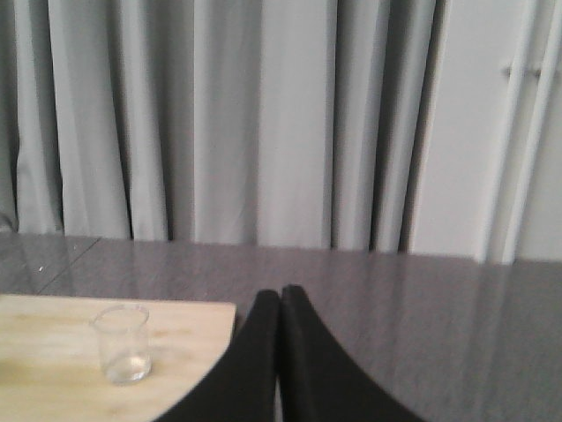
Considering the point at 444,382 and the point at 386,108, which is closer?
the point at 444,382

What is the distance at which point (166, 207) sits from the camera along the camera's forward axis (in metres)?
0.784

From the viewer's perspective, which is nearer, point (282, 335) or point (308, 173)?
point (282, 335)

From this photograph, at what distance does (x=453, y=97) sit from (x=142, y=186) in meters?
0.549

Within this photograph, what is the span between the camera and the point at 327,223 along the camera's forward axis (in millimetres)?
779

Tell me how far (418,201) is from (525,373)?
0.339 metres

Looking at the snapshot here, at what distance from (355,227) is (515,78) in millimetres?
351

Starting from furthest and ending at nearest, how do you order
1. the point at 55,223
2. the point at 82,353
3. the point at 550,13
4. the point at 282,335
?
the point at 55,223 > the point at 550,13 > the point at 82,353 > the point at 282,335

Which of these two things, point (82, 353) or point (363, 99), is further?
point (363, 99)

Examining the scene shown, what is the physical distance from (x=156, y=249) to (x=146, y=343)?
12.82 inches

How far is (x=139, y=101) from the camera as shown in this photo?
706mm

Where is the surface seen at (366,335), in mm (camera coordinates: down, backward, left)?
(154, -539, -106)

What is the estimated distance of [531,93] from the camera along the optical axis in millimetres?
693

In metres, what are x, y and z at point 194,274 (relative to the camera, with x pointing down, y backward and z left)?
(0.098, -0.674, 0.134)

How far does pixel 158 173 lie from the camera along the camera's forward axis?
2.470 feet

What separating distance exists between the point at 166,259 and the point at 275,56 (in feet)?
1.251

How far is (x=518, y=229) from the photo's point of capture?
75.7 cm

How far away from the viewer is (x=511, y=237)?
2.487 feet

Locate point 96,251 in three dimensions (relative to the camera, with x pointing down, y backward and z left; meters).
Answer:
(0.067, -0.736, 0.310)

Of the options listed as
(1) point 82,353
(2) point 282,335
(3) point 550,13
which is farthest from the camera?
(3) point 550,13

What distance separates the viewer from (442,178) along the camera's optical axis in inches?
29.37

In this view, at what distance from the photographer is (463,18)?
0.672m

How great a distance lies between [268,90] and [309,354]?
69.5 centimetres
